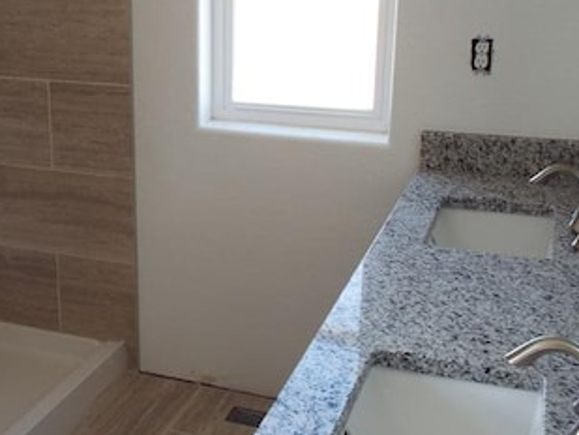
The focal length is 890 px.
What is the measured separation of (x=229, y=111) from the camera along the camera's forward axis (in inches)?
119

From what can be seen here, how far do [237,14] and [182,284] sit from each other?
0.94 m

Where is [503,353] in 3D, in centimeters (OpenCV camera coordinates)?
(37, 24, 161)

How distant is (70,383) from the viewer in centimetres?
291

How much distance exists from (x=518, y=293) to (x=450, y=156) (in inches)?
34.9

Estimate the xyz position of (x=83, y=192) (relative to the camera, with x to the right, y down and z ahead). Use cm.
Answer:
(-73, -9, 310)

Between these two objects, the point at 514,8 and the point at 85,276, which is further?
the point at 85,276

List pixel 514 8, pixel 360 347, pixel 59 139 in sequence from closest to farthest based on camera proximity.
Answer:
pixel 360 347 → pixel 514 8 → pixel 59 139

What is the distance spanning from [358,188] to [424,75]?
40 cm

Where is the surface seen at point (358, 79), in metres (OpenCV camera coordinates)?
(0.22, -0.44, 2.92)

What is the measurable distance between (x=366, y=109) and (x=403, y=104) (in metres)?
0.23

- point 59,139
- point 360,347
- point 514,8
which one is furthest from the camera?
point 59,139

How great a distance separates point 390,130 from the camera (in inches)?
109

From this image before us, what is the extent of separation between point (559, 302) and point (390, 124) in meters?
1.04

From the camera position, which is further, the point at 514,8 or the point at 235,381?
the point at 235,381

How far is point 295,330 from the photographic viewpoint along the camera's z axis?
3.05 m

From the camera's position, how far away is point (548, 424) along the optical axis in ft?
4.63

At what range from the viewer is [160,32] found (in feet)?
9.44

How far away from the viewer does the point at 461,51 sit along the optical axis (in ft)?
8.62

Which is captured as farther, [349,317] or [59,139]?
[59,139]

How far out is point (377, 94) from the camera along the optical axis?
114 inches

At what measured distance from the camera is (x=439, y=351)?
63.1 inches

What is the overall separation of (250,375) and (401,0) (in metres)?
1.37
